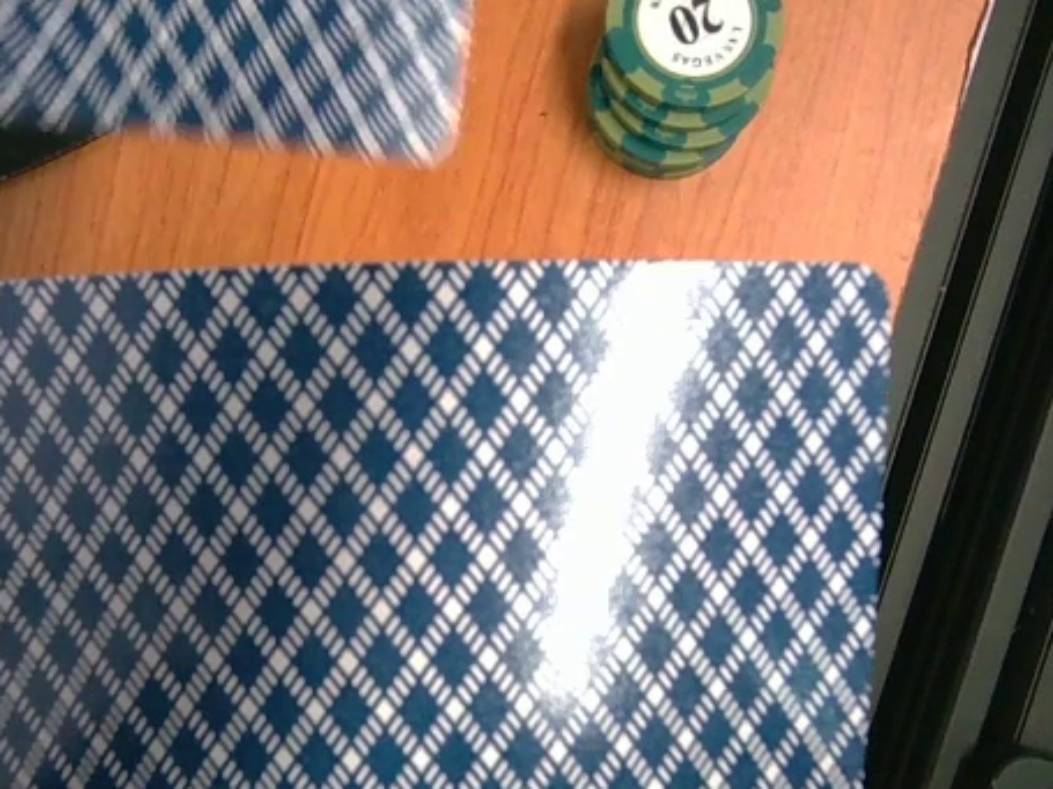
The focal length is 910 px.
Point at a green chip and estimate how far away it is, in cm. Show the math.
Pixel: (693, 35)
Opposite edges: (607, 21), (783, 21)
Apparent size = 783 − 607 = 176 px
Actual size ≈ 3.9 cm
Depth = focal length × actual size ÷ apparent size = 910 × 3.9 ÷ 176 = 20.2 cm
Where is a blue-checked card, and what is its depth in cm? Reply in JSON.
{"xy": [424, 602], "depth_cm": 5.6}
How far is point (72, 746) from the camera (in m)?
0.06
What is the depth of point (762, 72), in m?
0.20
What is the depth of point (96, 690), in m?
0.06
